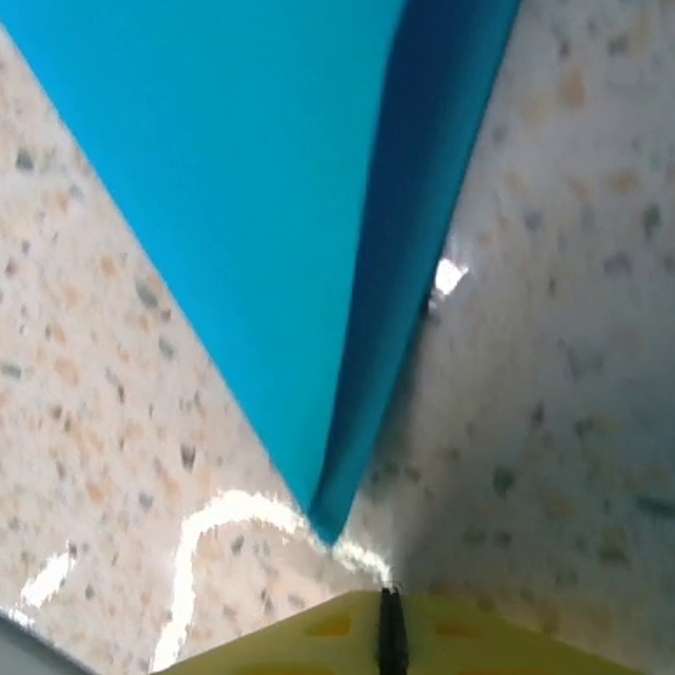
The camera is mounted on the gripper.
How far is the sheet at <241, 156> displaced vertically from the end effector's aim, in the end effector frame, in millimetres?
60 up
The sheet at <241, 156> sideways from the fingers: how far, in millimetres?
17 to the left
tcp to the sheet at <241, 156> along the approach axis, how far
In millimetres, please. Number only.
10
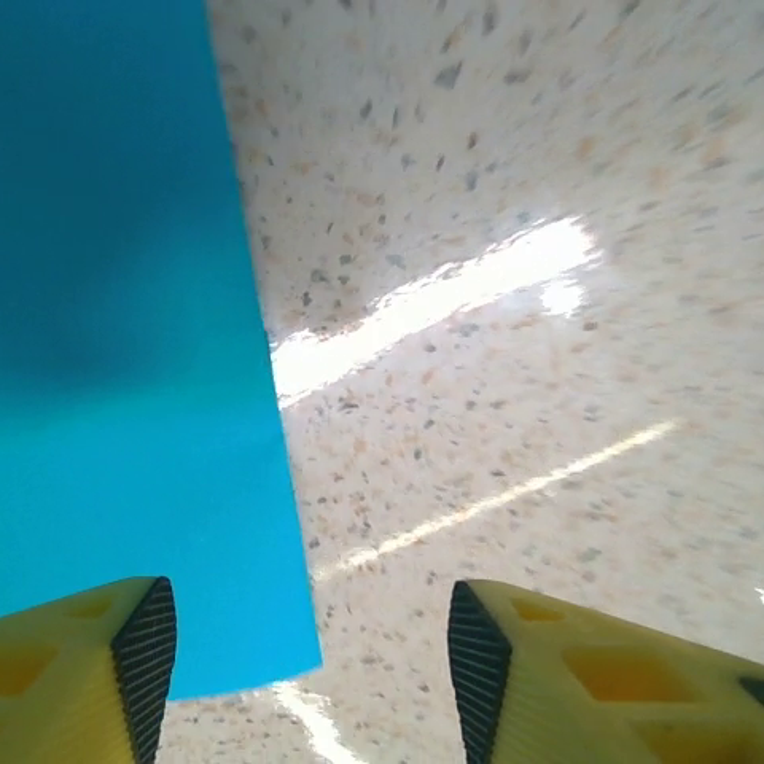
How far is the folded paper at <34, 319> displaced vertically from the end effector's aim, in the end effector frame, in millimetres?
32 up
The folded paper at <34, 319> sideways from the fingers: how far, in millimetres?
51 to the left
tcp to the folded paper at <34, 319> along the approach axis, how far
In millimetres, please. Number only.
38
